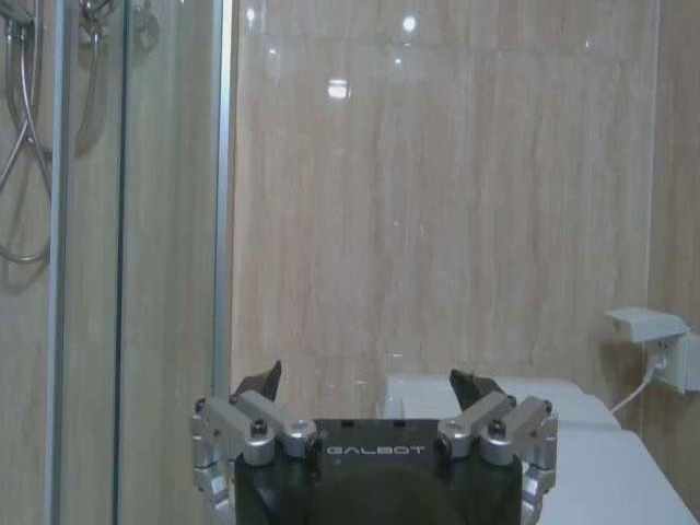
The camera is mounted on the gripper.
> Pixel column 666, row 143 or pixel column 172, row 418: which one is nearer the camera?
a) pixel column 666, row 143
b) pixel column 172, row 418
b
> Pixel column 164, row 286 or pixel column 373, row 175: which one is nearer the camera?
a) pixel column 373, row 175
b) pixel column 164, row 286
b
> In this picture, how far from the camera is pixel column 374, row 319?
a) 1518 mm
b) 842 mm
b
